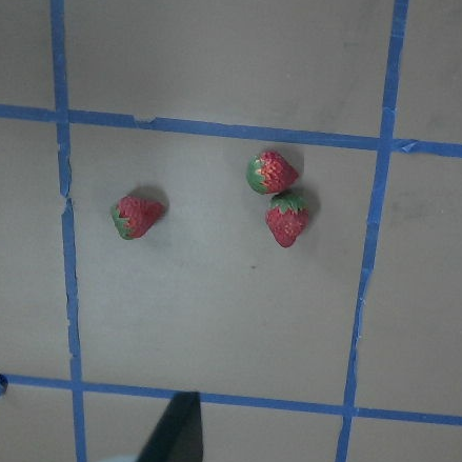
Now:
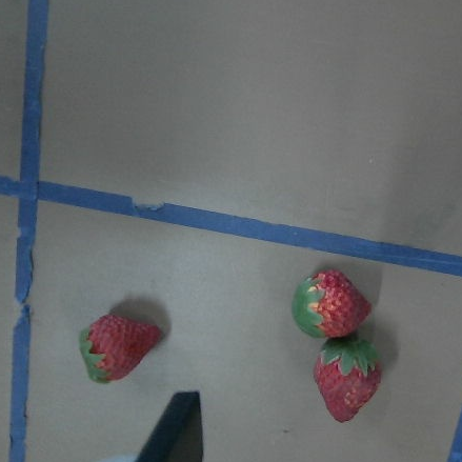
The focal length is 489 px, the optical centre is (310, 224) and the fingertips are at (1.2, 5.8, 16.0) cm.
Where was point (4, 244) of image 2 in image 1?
[49, 157]
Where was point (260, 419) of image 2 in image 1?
[235, 259]
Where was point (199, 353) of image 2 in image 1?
[190, 218]
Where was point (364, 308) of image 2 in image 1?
[293, 173]
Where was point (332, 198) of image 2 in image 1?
[265, 104]
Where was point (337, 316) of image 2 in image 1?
[274, 176]
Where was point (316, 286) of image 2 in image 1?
[259, 159]
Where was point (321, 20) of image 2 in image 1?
out of view
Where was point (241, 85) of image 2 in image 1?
[198, 32]
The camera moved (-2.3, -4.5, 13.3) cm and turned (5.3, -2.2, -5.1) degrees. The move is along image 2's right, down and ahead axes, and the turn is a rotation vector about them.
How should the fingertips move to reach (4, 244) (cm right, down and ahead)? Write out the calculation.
Match in image 1: (49, 157)
Lens distortion: small
With the camera's turn undone = (49, 157) rotated by (-5.3, 2.2, 5.1) degrees = (80, 182)
Disparity in x = 80 - 4 = 76 px
Pixels from centre = 80 - 310 = -230 px
Depth = (focal length * move right - pixels from centre * move ahead) / disparity = (489 * (-2.3) - (-230) * 13.3) / 76 = (-1124.7 - (-3059)) / 76 = 1934.3 / 76 = 25.5 cm
Right of the camera = (x - centre x) * depth / focal length = (4 - 310) * 25.5 / 489 = -16.0 cm
Down from the camera = (y - centre y) * depth / focal length = (244 - 224) * 25.5 / 489 = 1.0 cm
Offset = (right, down, depth) - fingertips = (-16.0, 1.0, 25.5) - (1.2, 5.8, 16.0) = (-17.2, -4.8, 9.5) cm
Between the fingers? no
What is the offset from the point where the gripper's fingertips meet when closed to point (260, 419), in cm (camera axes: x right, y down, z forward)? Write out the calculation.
Match in image 1: (235, 259)
Lens distortion: small
With the camera's turn undone = (235, 259) rotated by (-5.3, 2.2, 5.1) degrees = (249, 298)
Disparity in y = 298 - 419 = -121 px
Pixels from centre = 298 - 224 = 74 px
Depth = (focal length * move down - pixels from centre * move ahead) / disparity = (489 * (-4.5) - 74 * 13.3) / (-121) = (-2200.5 - 984.2) / (-121) = -3184.7 / (-121) = 26.3 cm
Right of the camera = (x - centre x) * depth / focal length = (260 - 310) * 26.3 / 489 = -2.7 cm
Down from the camera = (y - centre y) * depth / focal length = (419 - 224) * 26.3 / 489 = 10.5 cm
Offset = (right, down, depth) - fingertips = (-2.7, 10.5, 26.3) - (1.2, 5.8, 16.0) = (-3.9, 4.7, 10.3) cm
Between the fingers? no
